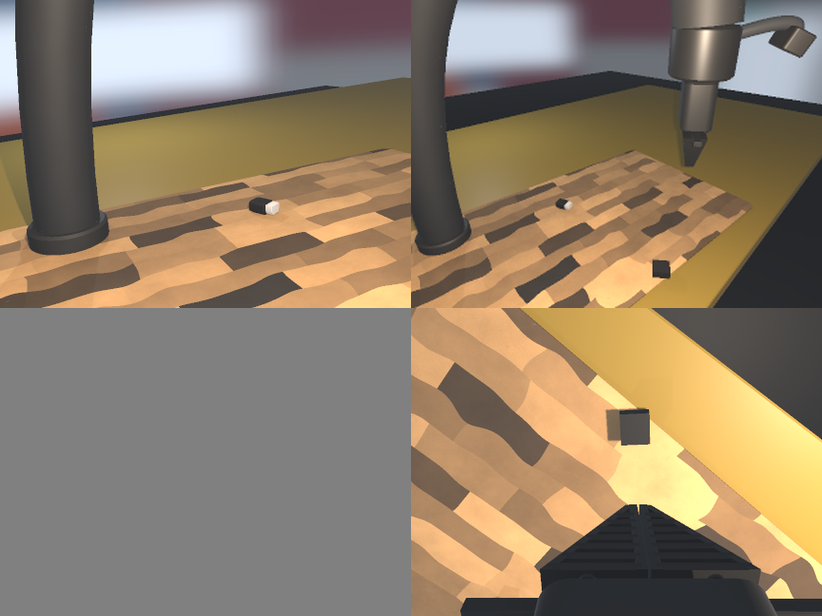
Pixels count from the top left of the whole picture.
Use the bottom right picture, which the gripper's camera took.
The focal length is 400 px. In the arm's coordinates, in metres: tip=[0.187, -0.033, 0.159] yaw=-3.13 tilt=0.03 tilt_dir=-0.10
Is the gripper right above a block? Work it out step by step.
Block: at (634, 426)
Going straight down, the gripper lands at: (632, 397)
Error right in the picture ≈ 0.002 m
Error up in the picture ≈ -0.022 m
Picture right, in the arm's axes = (cos(yaw), sin(yaw)) = (cos(-3.13), sin(-3.13)) = (-1.000, -0.012)
Picture up, in the arm's axes = (-sin(yaw), cos(yaw)) = (0.012, -1.000)
Move = error right × picture right + error up × picture up = 0.002 × (-1.000, -0.012) + (-0.022) × (0.012, -1.000) = (-0.002, 0.022) m
Goal = tip + move = (0.187, -0.033) + (-0.002, 0.022) = (0.185, -0.011) m
Length of the move = √((-0.002)² + 0.022²) = 0.022 m
Lined up (within 0.02 m)? 0.022 ≥ 0.02, so no
